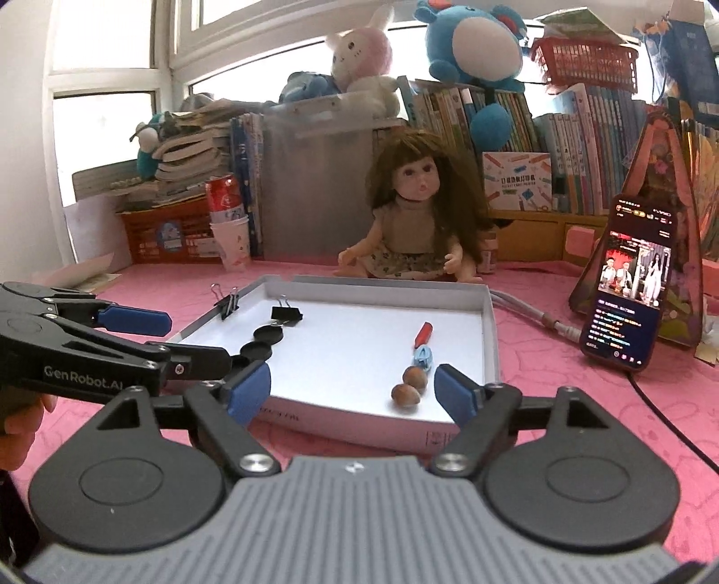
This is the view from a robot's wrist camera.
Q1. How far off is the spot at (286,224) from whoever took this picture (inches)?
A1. 25.0 inches.

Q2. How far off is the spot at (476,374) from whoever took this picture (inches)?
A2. 11.0 inches.

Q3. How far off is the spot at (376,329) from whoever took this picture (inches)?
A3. 14.6 inches.

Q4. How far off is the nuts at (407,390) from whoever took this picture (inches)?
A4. 9.8 inches.

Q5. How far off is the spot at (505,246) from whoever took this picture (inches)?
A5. 20.2 inches.

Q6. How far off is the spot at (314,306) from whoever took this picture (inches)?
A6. 17.1 inches.

